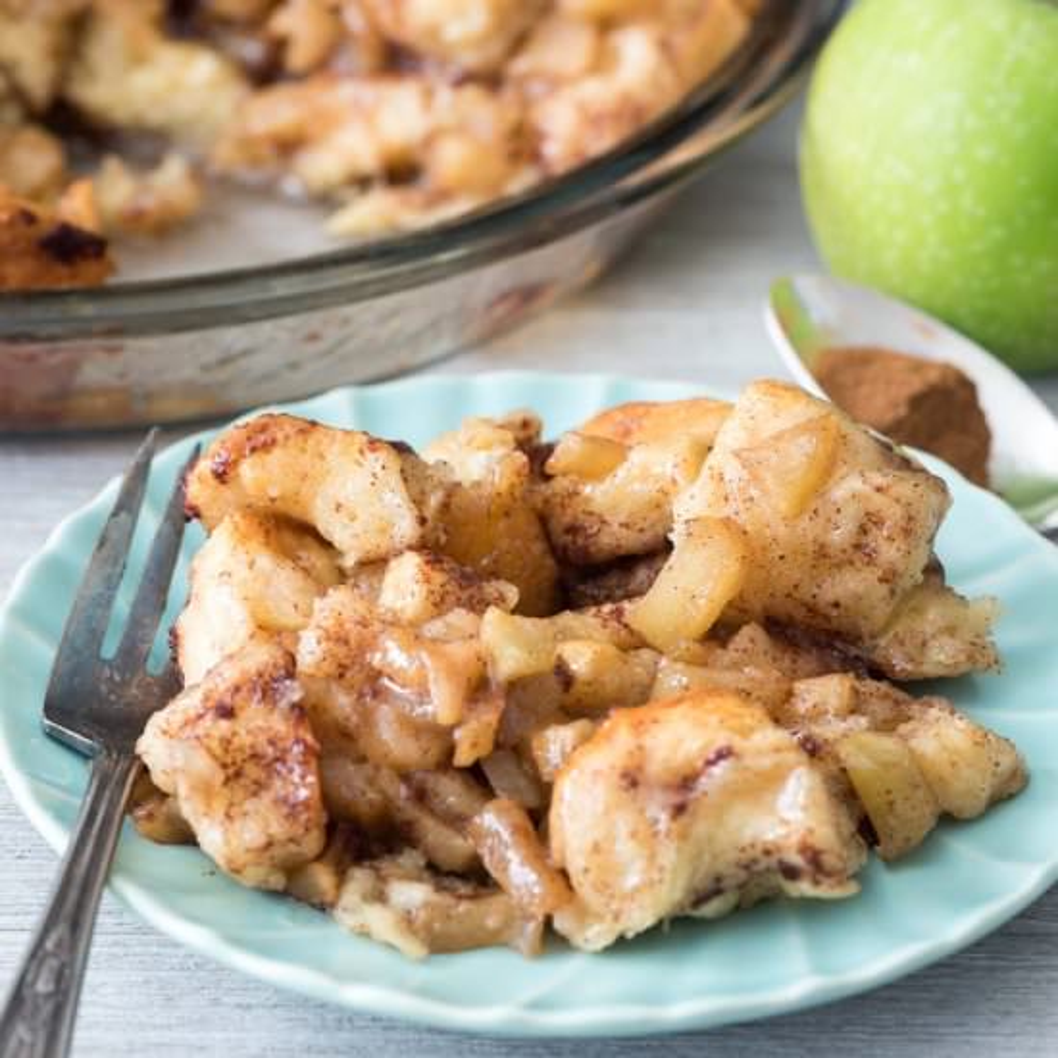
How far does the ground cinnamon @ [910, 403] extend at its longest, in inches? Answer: 1.5
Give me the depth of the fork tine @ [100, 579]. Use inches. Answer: 18.8
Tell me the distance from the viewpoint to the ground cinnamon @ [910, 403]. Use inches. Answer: 22.6
